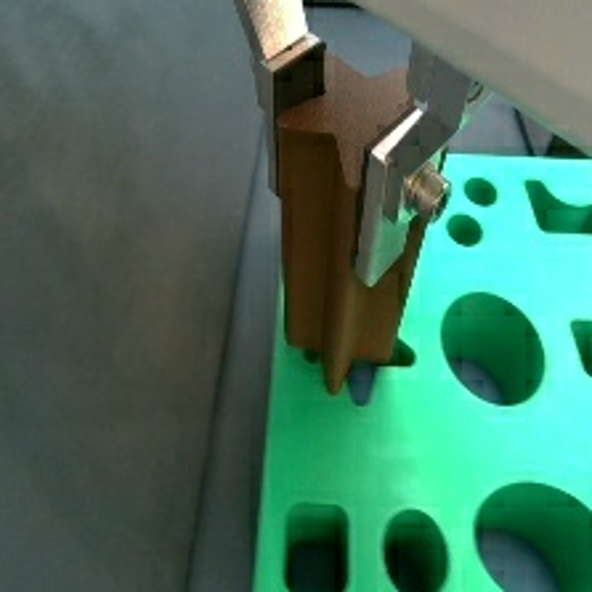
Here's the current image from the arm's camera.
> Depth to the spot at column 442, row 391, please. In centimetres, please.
The spot at column 442, row 391 sits about 20 centimetres away.
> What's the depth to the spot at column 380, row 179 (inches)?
The depth is 4 inches.
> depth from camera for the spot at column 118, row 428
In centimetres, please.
About 20 centimetres.
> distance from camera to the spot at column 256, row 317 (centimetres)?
It's 28 centimetres away.
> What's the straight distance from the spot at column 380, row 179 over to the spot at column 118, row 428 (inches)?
approx 6 inches
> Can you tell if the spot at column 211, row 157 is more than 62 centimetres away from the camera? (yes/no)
No
